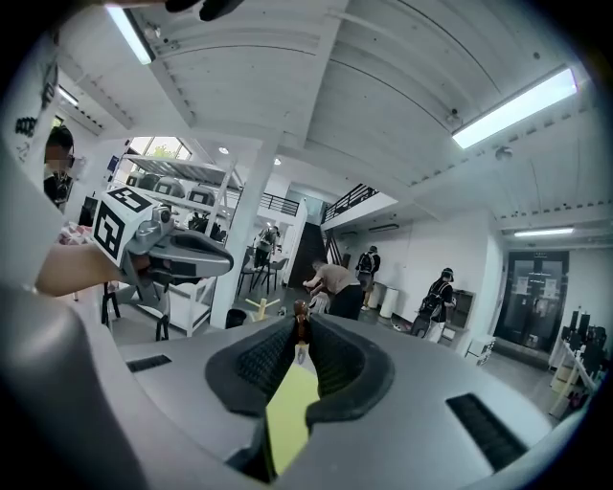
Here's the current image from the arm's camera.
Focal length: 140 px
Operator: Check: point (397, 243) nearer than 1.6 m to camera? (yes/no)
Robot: no
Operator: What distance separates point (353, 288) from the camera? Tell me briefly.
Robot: Roughly 1.66 m.
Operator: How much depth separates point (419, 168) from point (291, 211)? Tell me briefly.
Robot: 5.81 m, approximately.
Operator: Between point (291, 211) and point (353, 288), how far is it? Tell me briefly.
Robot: Around 6.41 m.
